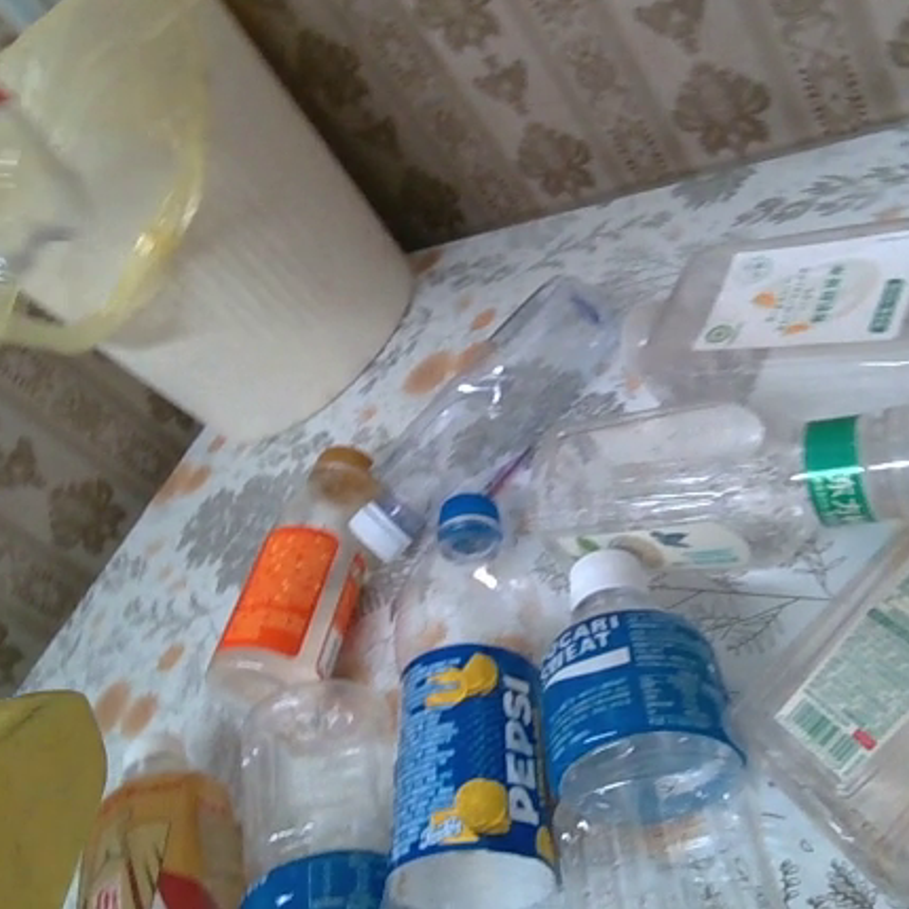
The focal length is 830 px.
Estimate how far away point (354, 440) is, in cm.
57.8
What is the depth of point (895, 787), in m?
0.21
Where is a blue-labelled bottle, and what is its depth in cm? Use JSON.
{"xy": [605, 683], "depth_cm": 25.9}
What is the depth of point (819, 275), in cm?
34.5
